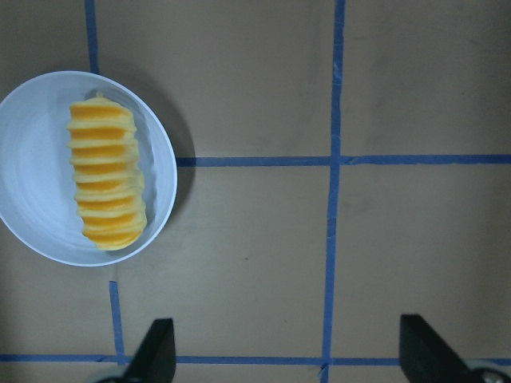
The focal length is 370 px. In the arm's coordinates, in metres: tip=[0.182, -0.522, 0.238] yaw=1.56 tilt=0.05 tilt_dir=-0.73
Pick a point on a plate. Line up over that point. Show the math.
Plate: at (37, 187)
Going straight down, the gripper lands at: (275, 211)
Error right in the picture ≈ -0.256 m
Error up in the picture ≈ 0.033 m
Picture right, in the arm's axes = (cos(yaw), sin(yaw)) = (cos(1.56), sin(1.56)) = (0.011, 1.000)
Picture up, in the arm's axes = (-sin(yaw), cos(yaw)) = (-1.000, 0.011)
Move = error right × picture right + error up × picture up = -0.256 × (0.011, 1.000) + 0.033 × (-1.000, 0.011) = (-0.036, -0.256) m
Goal = tip + move = (0.182, -0.522) + (-0.036, -0.256) = (0.146, -0.778) m
Length of the move = √((-0.036)² + (-0.256)²) = 0.259 m
Lined up before moving (within 0.02 m)? 0.259 ≥ 0.02, so no
